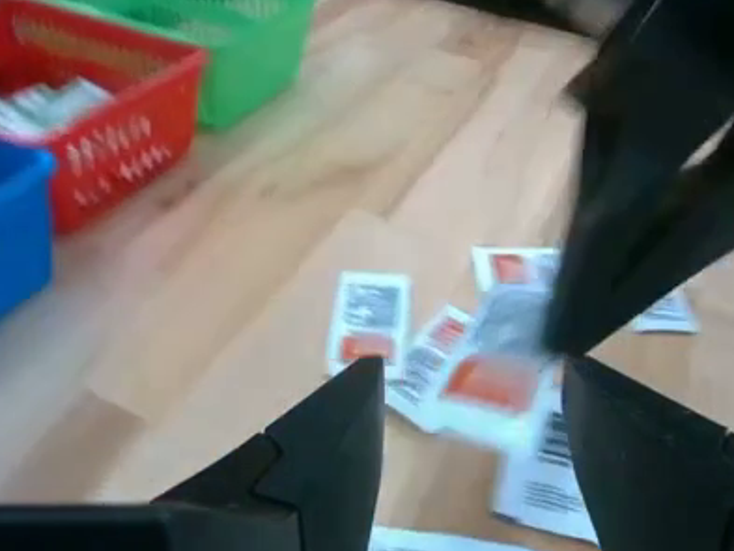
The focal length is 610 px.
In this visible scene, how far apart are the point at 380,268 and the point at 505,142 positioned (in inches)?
5.69

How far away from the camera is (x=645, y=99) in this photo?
136 mm

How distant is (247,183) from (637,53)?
0.757 feet

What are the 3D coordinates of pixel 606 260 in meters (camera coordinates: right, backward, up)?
(0.061, -0.148, 0.004)

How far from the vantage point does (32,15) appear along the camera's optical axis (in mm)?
352

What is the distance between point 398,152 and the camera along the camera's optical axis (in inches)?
14.05

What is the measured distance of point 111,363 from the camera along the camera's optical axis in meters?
0.24

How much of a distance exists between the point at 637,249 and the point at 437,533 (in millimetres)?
110

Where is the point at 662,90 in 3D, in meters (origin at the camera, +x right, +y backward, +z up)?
(0.068, -0.134, 0.043)

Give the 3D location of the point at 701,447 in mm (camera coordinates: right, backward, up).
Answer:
(39, -67, -20)

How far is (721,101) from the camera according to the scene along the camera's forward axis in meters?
0.13

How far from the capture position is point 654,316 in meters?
0.27

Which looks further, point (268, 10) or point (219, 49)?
point (268, 10)

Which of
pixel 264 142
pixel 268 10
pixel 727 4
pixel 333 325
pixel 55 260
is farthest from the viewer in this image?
pixel 268 10

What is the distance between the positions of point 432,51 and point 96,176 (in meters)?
0.28

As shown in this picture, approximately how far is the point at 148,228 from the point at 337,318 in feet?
0.35

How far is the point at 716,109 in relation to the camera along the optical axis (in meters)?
0.13

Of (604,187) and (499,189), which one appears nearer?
(604,187)

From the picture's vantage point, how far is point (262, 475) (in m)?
0.06

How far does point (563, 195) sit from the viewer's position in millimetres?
334

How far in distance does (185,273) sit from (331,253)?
0.07 m

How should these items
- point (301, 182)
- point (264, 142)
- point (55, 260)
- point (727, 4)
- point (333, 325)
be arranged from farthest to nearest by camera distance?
point (264, 142) → point (301, 182) → point (55, 260) → point (333, 325) → point (727, 4)

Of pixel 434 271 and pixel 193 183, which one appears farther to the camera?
pixel 193 183
